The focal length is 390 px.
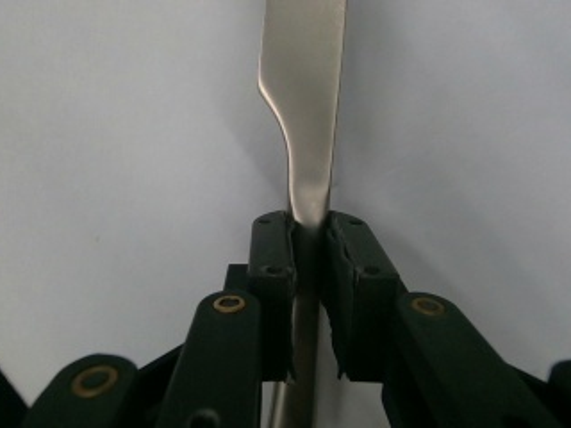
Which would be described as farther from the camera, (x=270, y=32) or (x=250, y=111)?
(x=250, y=111)

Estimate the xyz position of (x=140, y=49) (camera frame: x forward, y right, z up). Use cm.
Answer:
(12.3, -4.7, 5.3)

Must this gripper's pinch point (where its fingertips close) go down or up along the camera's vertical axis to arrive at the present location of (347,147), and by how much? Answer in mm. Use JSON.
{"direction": "up", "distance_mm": 27}

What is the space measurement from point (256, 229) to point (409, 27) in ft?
0.271

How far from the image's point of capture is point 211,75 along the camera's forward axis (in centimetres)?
12.2

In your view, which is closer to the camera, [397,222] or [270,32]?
[270,32]

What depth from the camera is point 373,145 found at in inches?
4.76

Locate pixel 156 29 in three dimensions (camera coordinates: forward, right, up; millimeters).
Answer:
(123, -42, 60)

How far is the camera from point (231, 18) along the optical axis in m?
0.122

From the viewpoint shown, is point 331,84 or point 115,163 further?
point 115,163

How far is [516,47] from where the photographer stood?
0.396 ft

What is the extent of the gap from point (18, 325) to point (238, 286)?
90mm

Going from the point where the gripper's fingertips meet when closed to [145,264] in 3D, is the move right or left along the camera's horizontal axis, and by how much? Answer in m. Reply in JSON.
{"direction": "left", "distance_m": 0.048}

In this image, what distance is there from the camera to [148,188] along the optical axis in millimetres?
122

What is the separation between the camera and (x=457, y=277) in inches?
4.71

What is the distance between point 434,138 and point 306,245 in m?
0.059

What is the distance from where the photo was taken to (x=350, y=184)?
0.121m

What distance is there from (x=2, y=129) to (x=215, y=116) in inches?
2.80

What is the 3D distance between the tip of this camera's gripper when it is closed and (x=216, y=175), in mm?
32

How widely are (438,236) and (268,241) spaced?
62 mm

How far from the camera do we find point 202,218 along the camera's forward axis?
0.121m

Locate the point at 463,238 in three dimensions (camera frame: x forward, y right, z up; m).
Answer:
(0.120, 0.054, -0.007)

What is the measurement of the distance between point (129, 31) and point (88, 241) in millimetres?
69

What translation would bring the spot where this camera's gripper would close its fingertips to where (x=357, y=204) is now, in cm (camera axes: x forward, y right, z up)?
(0.8, 1.9, 0.9)

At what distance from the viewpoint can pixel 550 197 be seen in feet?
0.393
